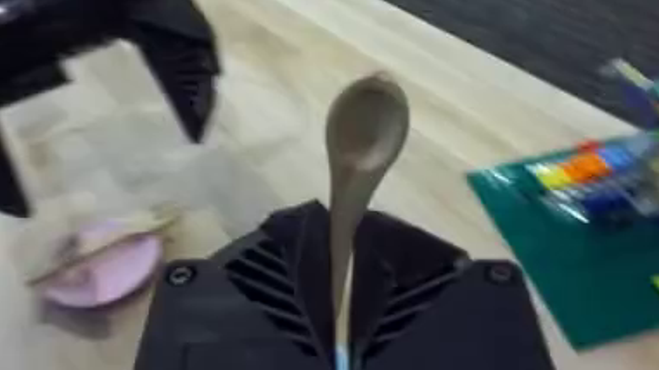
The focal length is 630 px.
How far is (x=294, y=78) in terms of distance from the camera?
2.000ft

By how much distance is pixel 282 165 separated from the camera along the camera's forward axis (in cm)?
51.6

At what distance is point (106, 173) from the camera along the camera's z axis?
0.529m

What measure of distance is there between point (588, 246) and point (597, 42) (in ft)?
6.801

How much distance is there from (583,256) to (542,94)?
0.627ft

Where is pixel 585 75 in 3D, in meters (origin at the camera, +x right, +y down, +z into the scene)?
(0.861, -0.371, 2.112)

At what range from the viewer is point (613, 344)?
14.42 inches

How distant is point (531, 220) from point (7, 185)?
1.084 ft

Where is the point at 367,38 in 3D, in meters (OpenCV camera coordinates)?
(0.040, -0.152, 0.654)

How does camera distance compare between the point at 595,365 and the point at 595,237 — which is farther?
the point at 595,237

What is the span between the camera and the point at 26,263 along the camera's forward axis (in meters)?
0.461

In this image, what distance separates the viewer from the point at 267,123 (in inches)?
22.07

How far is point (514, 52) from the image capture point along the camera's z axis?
226.1 cm

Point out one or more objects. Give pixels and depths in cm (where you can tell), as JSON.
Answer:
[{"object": "wooden spoon", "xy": [355, 201]}, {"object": "pale utensil", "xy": [104, 239], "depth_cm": 45.9}]

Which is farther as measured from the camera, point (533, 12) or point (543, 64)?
point (533, 12)

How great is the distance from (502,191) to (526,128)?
0.269ft

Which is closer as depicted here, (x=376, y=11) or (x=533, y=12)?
(x=376, y=11)

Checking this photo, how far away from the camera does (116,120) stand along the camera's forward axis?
1.918 feet
